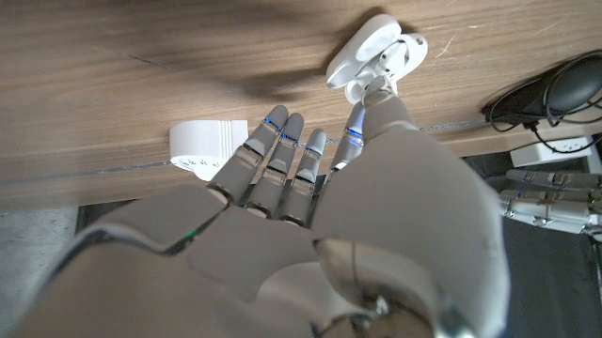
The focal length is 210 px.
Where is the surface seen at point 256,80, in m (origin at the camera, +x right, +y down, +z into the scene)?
(-0.039, -0.072, 0.170)

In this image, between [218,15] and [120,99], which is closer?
[218,15]

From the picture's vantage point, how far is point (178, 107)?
0.19 metres

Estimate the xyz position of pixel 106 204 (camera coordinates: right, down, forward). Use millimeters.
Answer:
(-562, 73, 594)

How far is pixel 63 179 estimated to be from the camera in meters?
0.34

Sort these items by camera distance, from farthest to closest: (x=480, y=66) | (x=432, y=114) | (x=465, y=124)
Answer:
(x=465, y=124) > (x=432, y=114) > (x=480, y=66)

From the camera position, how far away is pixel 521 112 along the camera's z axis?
0.787 feet

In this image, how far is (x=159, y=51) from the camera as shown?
132mm

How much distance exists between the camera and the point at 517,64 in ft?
0.65

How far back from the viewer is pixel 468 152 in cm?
55.7

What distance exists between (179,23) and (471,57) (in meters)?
0.22

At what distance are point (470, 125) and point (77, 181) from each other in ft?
2.20

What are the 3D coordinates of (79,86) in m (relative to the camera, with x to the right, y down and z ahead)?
(-0.163, -0.060, 0.152)

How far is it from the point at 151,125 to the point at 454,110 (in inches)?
14.41

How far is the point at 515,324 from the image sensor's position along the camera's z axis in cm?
58.2

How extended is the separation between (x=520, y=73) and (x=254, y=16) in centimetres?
26.8

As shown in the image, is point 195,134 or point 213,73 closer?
point 213,73

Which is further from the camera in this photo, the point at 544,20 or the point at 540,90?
the point at 540,90

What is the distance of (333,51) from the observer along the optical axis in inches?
5.94

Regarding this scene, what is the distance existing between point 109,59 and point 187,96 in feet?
0.17

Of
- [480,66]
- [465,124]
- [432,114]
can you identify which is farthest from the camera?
[465,124]

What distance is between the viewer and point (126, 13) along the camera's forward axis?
0.11 metres

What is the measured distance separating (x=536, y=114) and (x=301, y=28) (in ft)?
0.92
